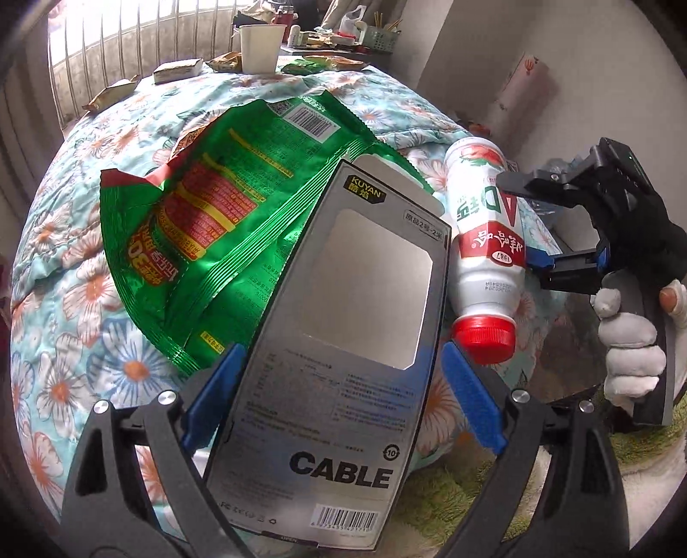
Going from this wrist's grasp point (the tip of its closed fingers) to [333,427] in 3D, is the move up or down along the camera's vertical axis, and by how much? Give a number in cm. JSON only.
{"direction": "down", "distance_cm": 2.2}

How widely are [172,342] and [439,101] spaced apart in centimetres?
169.4

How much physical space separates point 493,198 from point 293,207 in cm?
13.5

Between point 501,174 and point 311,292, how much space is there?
0.471 ft

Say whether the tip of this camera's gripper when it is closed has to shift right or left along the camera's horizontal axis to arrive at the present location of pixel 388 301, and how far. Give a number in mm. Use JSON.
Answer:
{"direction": "right", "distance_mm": 20}

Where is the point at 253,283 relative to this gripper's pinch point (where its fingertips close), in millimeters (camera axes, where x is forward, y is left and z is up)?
(0, 47, 29)

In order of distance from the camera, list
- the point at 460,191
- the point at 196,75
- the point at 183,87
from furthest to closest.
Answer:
the point at 196,75 → the point at 183,87 → the point at 460,191

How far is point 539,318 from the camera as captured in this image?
0.621ft

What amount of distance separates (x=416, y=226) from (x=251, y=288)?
0.095 metres

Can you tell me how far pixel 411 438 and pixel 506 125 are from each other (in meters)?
1.667

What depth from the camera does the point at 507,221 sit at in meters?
0.148

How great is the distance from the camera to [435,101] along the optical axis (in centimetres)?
125.9

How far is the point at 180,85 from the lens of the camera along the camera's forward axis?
0.244 m

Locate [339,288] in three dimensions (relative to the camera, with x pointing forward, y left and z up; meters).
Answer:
(0.114, 0.002, -0.007)

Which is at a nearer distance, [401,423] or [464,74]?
[401,423]

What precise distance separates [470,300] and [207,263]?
0.147m

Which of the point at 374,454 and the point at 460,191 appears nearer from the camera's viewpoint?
the point at 374,454

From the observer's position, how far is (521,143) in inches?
49.02

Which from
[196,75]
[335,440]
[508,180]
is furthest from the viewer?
[196,75]

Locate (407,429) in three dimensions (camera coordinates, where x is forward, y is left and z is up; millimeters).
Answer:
(95, -26, -65)

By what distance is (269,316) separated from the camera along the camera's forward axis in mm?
96

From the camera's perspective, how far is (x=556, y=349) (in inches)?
31.41

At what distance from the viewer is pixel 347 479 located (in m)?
0.076

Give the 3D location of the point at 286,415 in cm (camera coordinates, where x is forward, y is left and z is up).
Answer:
(8.1, 2.1, -5.0)

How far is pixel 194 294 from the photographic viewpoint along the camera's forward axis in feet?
0.391

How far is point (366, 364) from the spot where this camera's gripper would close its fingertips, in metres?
0.029
